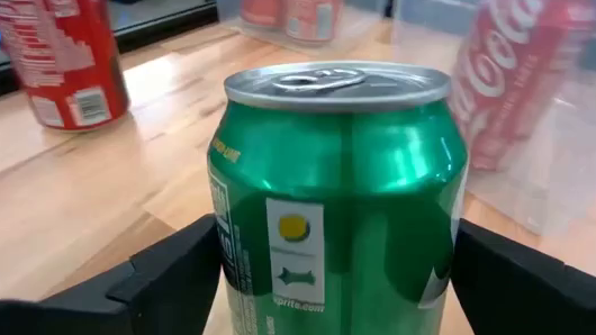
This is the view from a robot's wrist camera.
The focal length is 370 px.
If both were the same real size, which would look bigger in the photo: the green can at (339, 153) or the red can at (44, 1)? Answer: the green can
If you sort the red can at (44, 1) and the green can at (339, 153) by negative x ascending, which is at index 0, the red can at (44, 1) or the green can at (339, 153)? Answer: the green can
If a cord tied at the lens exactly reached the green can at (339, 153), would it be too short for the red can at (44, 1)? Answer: yes
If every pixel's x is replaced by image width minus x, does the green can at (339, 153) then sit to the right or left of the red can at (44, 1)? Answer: left
